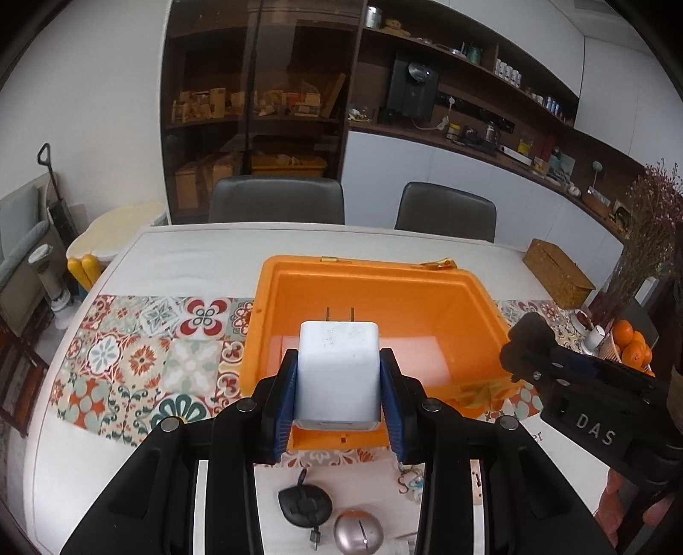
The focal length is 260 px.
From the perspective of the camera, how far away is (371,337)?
107mm

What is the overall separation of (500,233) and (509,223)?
3.63 inches

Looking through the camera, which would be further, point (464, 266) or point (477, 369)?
point (464, 266)

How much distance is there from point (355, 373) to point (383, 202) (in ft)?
3.788

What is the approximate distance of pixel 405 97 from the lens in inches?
43.73

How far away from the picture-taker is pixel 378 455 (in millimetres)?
280

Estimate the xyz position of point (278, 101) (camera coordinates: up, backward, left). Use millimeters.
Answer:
(955, -1054, 301)

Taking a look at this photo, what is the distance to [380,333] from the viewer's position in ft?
1.321

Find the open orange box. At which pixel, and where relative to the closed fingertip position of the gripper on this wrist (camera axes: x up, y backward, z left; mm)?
(384, 294), offset (29, -220, -62)

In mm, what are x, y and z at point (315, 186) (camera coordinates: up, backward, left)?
(286, -679, 64)

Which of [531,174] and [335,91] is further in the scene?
[531,174]

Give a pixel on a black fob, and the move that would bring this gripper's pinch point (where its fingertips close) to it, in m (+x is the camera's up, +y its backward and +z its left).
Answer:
(305, 506), offset (-0.191, -0.074, 0.034)

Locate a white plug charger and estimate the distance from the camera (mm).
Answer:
(339, 375), 97 mm

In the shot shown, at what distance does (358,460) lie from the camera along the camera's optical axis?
27.3 cm

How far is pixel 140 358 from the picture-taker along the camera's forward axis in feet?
1.054

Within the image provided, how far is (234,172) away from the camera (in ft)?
3.695

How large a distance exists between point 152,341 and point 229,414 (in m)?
0.397

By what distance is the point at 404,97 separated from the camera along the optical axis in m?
1.107

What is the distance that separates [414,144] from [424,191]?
41.3 centimetres

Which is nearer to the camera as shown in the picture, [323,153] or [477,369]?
[477,369]
